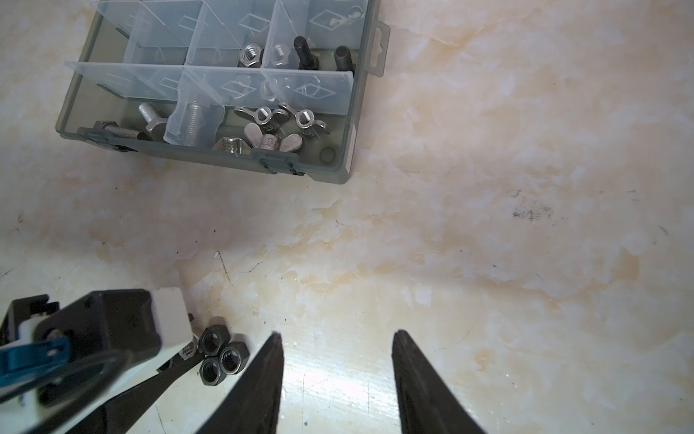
(1) How far to the side of the end effector does the black hex nut located at column 215, row 338 lie, in metres? Reply in plain English.
Solution: Roughly 0.107m left for the black hex nut located at column 215, row 338.
(2) In the wrist camera, up or down from the end effector centerline, how far is the silver nut located at column 251, row 51, in metres? Answer in a sentence.
Solution: Shift 0.108m up to line up.
(3) How far must the end effector move forward until its tips are level with the silver nut located at column 251, row 51, in metres? Tell me briefly.
Solution: 0.233m along the approach axis.
(4) What's the depth to the black hex nut located at column 215, row 338, in metres? Tell me briefly.
Solution: 0.217m or so.
